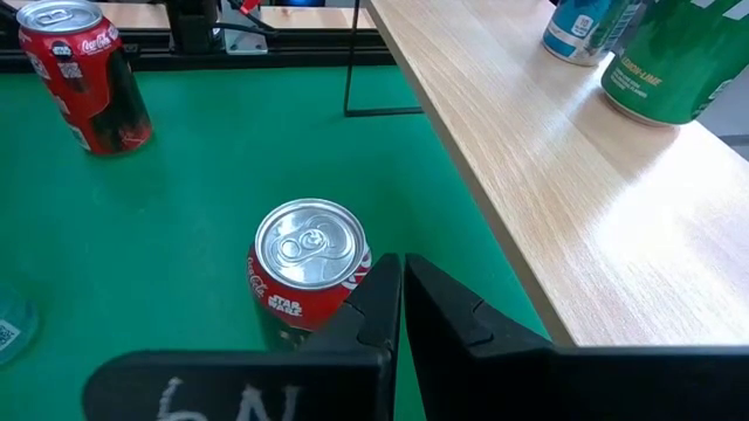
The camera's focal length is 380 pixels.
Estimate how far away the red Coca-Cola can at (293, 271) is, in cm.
18.7
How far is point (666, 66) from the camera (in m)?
0.226
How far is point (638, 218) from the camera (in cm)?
19.7
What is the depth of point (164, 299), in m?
0.281
